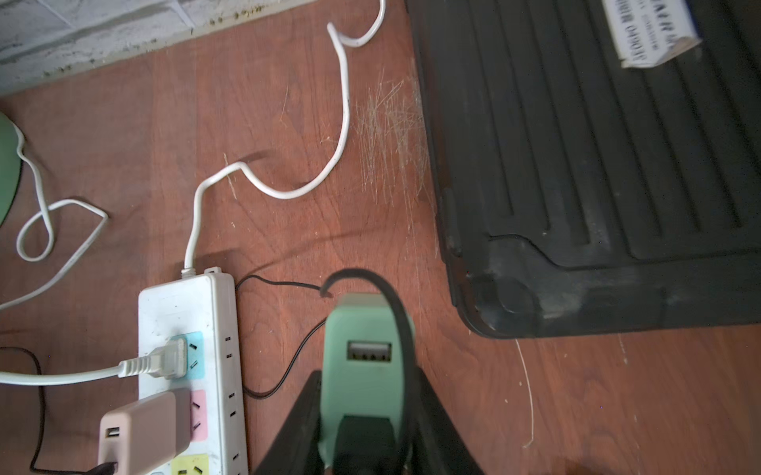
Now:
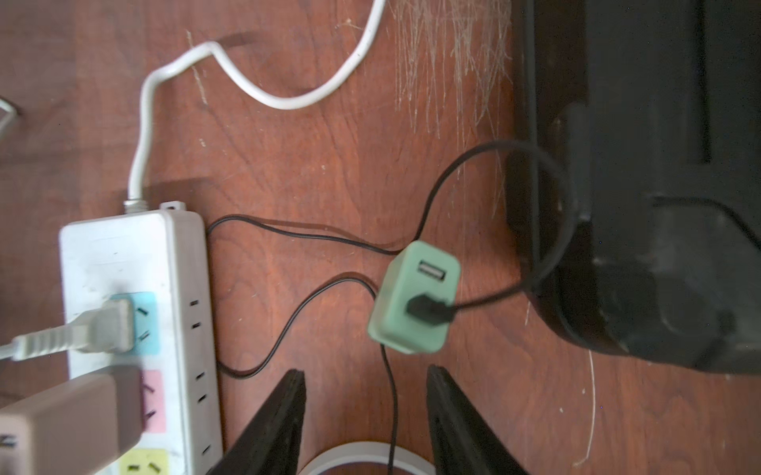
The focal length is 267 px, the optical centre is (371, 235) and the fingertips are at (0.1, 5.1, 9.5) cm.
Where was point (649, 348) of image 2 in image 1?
[503, 324]
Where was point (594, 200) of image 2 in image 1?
[462, 240]
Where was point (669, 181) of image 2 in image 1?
[493, 226]
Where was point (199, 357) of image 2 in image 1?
[231, 381]
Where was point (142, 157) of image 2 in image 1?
[194, 238]
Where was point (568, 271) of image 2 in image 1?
[462, 285]
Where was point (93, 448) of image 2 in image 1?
[161, 443]
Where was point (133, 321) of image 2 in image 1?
[187, 353]
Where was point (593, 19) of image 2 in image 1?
[449, 143]
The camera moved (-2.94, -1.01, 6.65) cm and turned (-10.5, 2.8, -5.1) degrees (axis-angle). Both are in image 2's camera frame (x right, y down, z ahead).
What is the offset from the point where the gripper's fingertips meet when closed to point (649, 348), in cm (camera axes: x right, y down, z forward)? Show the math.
Same point in image 1: (503, 324)
Lens distortion: small
Without the rotation = (503, 324) rotated by (10.5, -2.8, 5.1) degrees = (476, 281)
Shift in x = 476 − 649 = -173 px
Pixels from centre = 476 − 371 = 105 px
Depth = (focal length × move right − pixels from centre × move ahead) ÷ shift = (267 × (-2.94) − 105 × 6.65) ÷ (-173) = (-784.98 − 698.25) ÷ (-173) = -1483.23 ÷ (-173) = 8.6 cm
Right of the camera ≈ 9.0 cm
Down from the camera ≈ 3.4 cm
Offset = (right, down, depth) − fingertips = (9.0, 3.4, 8.6) − (0.1, 5.1, 9.5) = (8.9, -1.7, -0.9) cm
Would the fingertips close on that exact spot? no
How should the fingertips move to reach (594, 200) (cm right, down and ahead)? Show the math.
Same point in image 1: (462, 240)
Lens distortion: small
Without the rotation = (462, 240) rotated by (10.5, -2.8, 5.1) degrees = (450, 199)
Shift in x = 450 − 594 = -144 px
Pixels from centre = 450 − 371 = 79 px
Depth = (focal length × move right − pixels from centre × move ahead) ÷ shift = (267 × (-2.94) − 79 × 6.65) ÷ (-144) = (-784.98 − 525.35) ÷ (-144) = -1310.33 ÷ (-144) = 9.1 cm
Right of the camera = (x − centre x) × depth ÷ focal length = (594 − 371) × 9.1 ÷ 267 = 7.6 cm
Down from the camera = (y − centre y) × depth ÷ focal length = (200 − 235) × 9.1 ÷ 267 = -1.2 cm
Offset = (right, down, depth) − fingertips = (7.6, -1.2, 9.1) − (0.1, 5.1, 9.5) = (7.5, -6.3, -0.4) cm
Would the fingertips close on that exact spot? no
